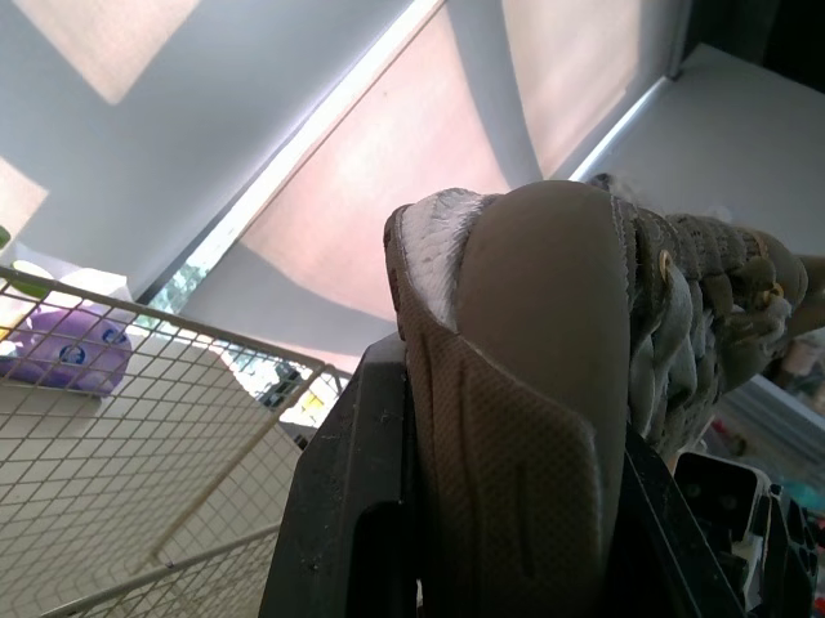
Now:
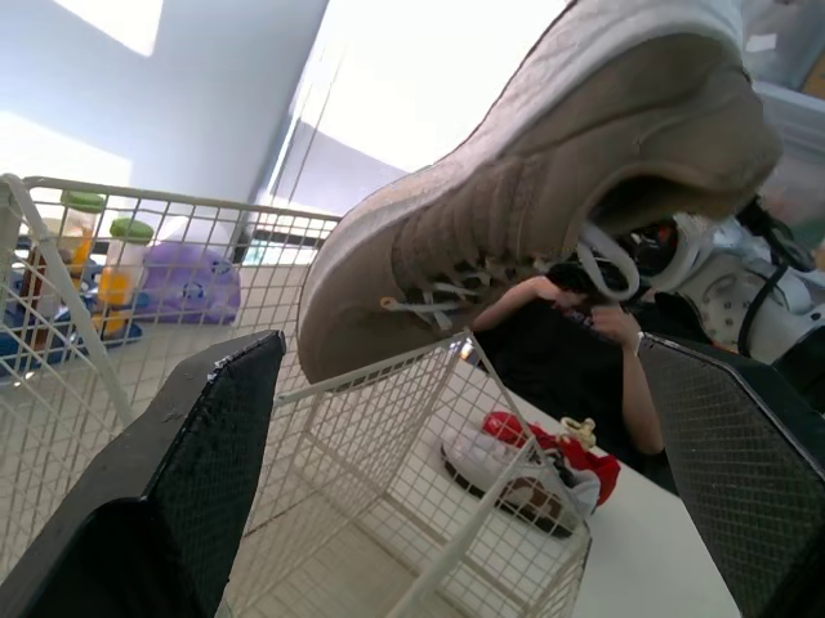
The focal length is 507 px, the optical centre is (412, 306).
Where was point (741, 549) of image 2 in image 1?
on the gripper
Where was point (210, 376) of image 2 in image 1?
on the gripper
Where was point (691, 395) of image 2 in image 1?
on the gripper
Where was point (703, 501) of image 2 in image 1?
on the gripper
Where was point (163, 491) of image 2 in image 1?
on the gripper
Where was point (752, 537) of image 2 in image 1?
on the gripper
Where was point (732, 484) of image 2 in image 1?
on the gripper
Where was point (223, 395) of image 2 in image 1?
on the gripper
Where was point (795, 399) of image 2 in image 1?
on the gripper
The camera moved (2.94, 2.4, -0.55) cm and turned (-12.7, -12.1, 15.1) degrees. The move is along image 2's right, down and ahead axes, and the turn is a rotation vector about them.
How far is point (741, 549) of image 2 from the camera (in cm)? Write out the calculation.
Same point in image 1: it moves with the camera, so can't triangulate
Depth by eye ≈ 7.0 cm
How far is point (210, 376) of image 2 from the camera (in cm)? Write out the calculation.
Same point in image 1: it moves with the camera, so can't triangulate
Depth by eye ≈ 7.3 cm
